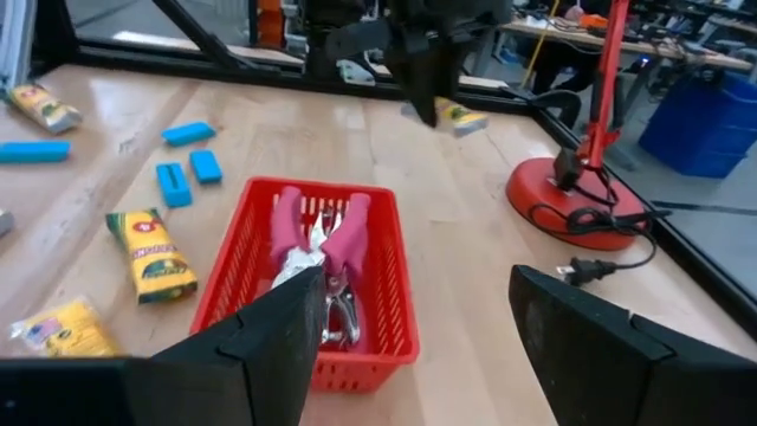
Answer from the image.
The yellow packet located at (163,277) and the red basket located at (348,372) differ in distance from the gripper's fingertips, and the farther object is the yellow packet.
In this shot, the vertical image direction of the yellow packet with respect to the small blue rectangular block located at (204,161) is down.
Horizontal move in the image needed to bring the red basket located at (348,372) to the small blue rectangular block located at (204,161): left.
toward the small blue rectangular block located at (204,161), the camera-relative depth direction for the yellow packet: farther
